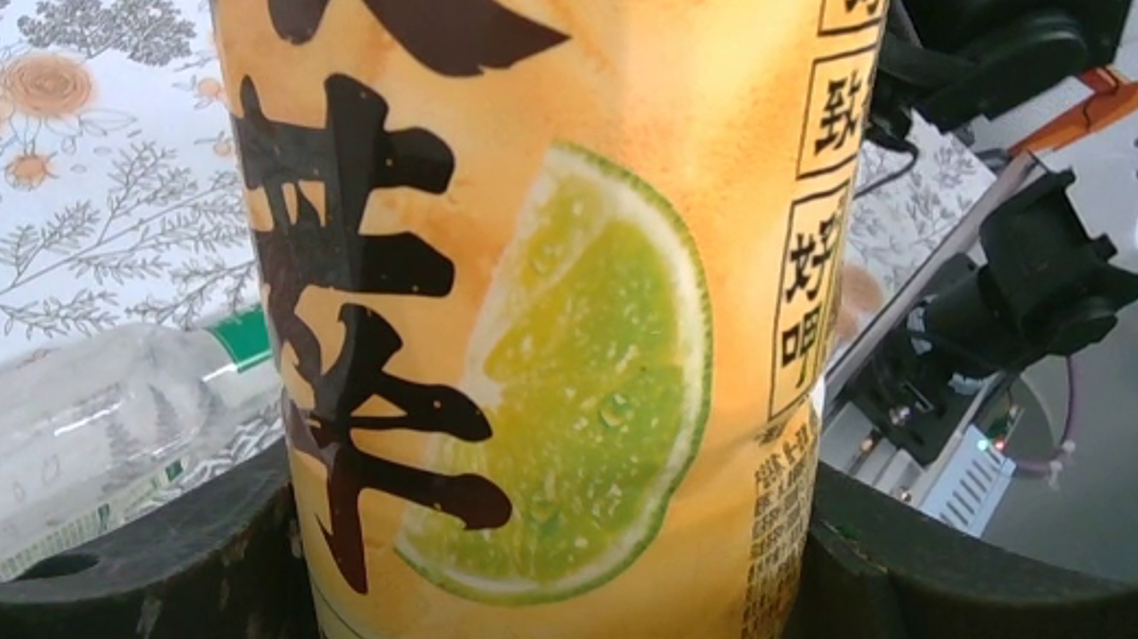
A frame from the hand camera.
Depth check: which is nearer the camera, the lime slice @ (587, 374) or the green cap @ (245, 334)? Of the lime slice @ (587, 374) and the green cap @ (245, 334), nearest the camera position is the lime slice.
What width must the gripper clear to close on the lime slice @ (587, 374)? Edge to edge, the lime slice @ (587, 374) spans 0.7 inches.
